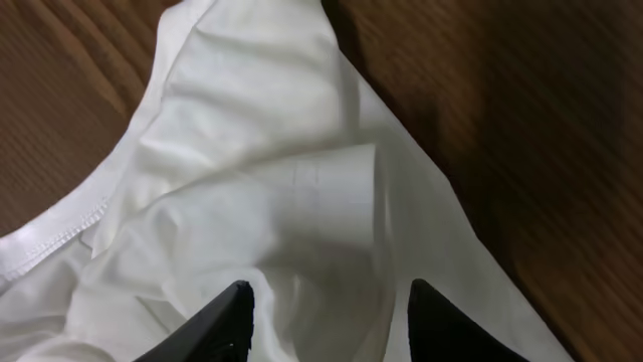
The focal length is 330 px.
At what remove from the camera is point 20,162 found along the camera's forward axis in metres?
0.156

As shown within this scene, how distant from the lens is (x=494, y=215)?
142mm

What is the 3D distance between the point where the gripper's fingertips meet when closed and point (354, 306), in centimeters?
4.1

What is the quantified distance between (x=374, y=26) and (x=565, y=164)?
0.102 metres

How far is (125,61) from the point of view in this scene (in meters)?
0.152

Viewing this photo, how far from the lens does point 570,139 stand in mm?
139

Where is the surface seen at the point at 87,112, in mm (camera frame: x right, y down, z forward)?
(-112, -33, 153)

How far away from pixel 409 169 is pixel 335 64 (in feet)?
0.175

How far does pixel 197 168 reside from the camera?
135mm

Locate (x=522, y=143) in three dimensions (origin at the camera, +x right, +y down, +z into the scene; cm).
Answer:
(8.6, -1.7, 14.1)

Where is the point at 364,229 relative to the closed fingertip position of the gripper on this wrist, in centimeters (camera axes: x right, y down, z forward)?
(1.6, -1.5, 3.1)

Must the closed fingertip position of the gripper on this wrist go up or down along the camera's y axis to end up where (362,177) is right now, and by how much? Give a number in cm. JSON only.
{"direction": "up", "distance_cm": 3.5}

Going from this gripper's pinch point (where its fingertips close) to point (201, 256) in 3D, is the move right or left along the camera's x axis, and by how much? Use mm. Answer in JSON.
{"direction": "left", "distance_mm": 48}

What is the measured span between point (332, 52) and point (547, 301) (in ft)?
0.463

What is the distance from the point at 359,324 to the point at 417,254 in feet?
0.121

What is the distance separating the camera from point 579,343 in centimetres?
14.0

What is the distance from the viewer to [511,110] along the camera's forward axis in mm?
141

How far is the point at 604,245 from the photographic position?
139 millimetres

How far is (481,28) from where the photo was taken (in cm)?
14.1

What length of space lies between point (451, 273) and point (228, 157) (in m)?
0.105

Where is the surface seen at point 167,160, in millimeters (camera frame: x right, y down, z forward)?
(-66, -9, 136)

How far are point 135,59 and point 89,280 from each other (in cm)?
10.0
